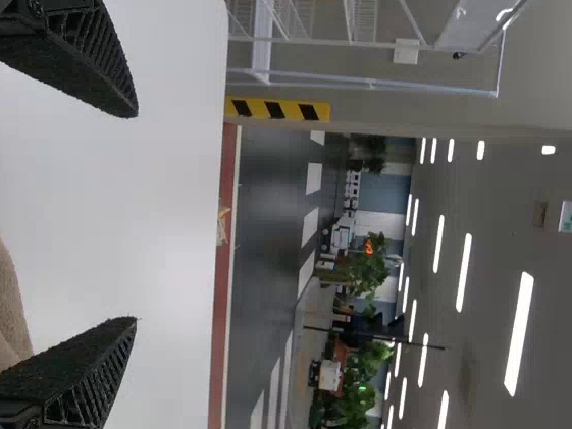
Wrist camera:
Weighing the spot at (552,93) against the spot at (229,149) for camera distance, the nearer is the spot at (552,93).
The spot at (214,161) lies at roughly 63 cm from the camera.
The spot at (318,221) lies at roughly 880 cm from the camera.
The range from the camera to the spot at (474,138) is 252 cm.
